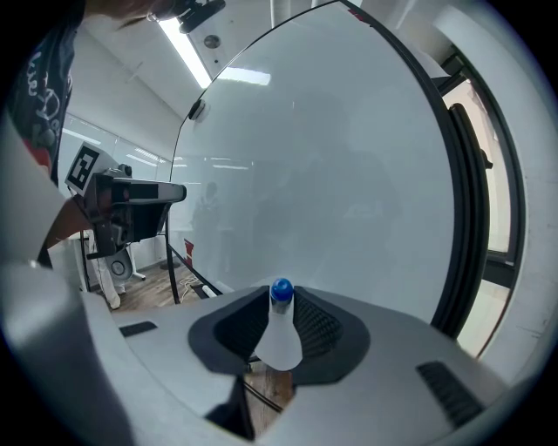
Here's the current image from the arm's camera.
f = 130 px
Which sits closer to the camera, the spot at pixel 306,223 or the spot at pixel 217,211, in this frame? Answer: The spot at pixel 306,223
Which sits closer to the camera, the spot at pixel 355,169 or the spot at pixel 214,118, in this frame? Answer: The spot at pixel 355,169
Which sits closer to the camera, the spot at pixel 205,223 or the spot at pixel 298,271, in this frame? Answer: The spot at pixel 298,271
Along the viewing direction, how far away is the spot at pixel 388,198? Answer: 4.3 inches
